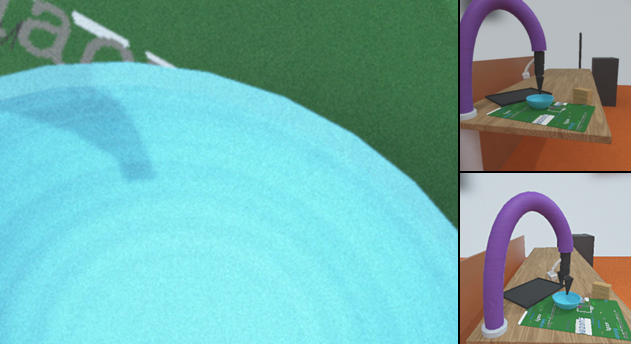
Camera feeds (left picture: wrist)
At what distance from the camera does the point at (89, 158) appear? 11.7 centimetres
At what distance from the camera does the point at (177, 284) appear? 13.3 centimetres
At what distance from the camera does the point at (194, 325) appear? 13.3 centimetres
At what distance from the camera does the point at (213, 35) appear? 13.1 centimetres
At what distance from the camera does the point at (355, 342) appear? 12.5 centimetres
